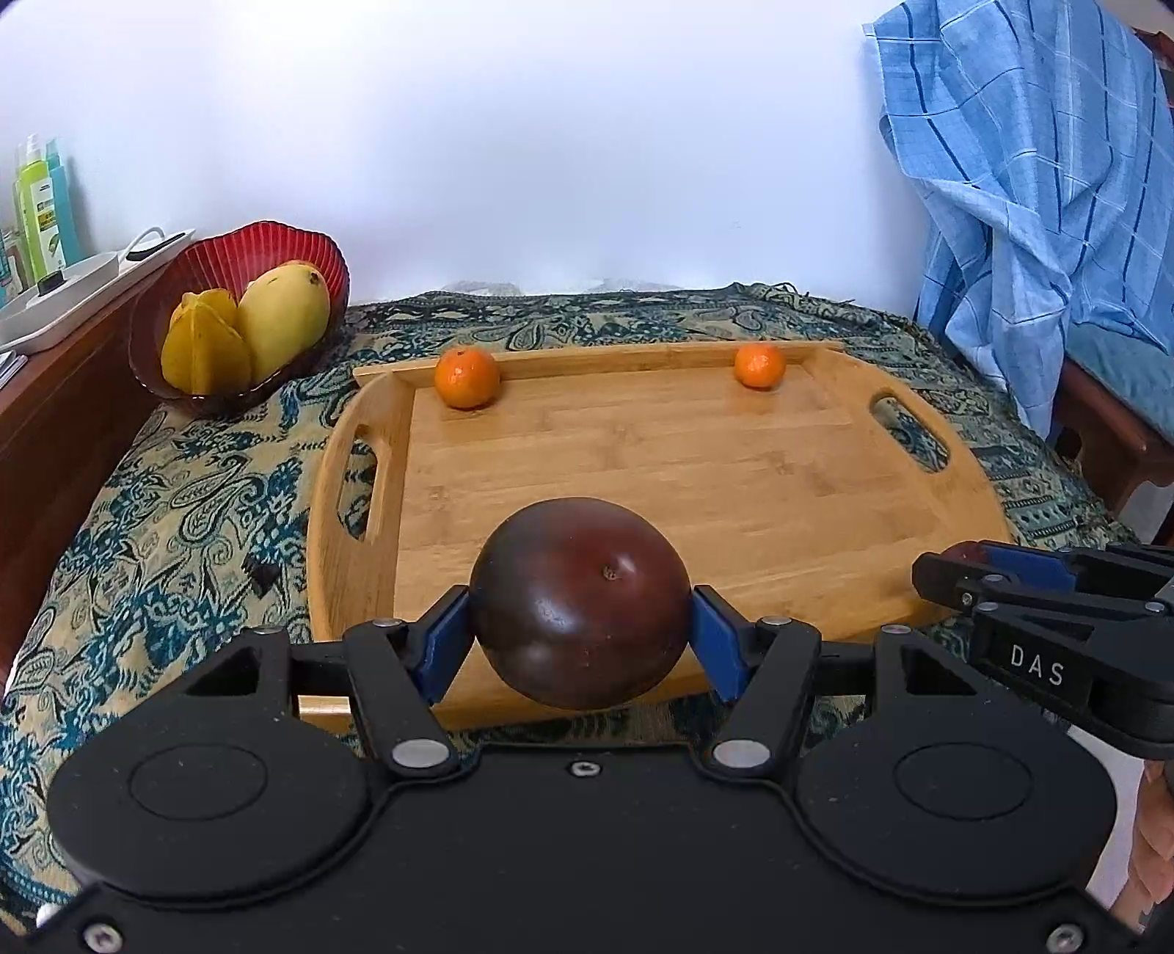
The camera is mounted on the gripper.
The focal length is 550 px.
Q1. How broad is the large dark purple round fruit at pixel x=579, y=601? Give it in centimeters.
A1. 5.7 centimeters

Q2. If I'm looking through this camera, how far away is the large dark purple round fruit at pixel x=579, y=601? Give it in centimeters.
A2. 12.5 centimeters

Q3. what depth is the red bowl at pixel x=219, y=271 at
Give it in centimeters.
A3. 44.1 centimeters

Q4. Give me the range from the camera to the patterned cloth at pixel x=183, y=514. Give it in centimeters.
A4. 27.2 centimeters

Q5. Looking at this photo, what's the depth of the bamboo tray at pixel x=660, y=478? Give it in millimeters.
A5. 298 millimeters

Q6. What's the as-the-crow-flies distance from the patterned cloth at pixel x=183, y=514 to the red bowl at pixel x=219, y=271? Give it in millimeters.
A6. 307 millimeters

